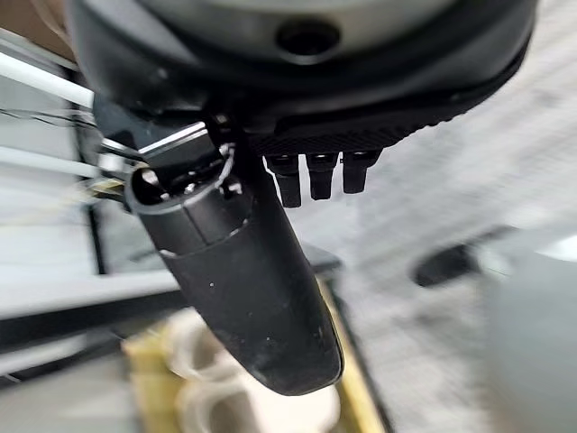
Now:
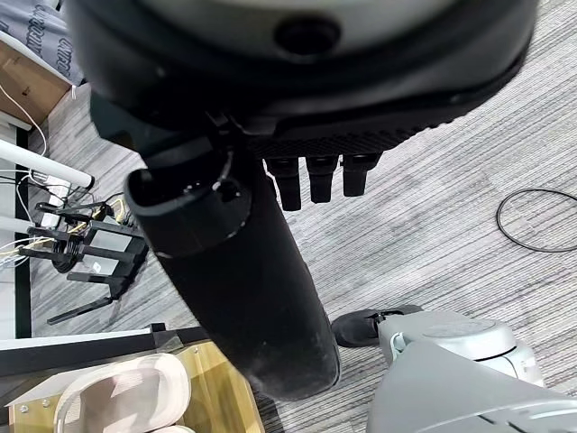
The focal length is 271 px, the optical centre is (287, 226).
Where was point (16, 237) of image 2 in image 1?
[80, 181]
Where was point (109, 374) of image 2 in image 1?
hidden
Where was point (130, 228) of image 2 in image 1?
hidden
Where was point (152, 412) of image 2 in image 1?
hidden
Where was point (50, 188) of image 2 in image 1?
hidden
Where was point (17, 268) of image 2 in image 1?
[87, 210]
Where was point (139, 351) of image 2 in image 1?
hidden
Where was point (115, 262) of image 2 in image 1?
hidden
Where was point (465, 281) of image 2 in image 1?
out of view
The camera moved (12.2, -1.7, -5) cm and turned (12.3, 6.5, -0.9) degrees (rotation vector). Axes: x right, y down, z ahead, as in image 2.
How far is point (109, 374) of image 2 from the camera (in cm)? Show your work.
In image 1: hidden, so can't triangulate
Depth by eye: about 41.2 cm
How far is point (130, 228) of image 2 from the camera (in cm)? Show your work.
In image 1: hidden, so can't triangulate
Depth by eye: about 86.4 cm
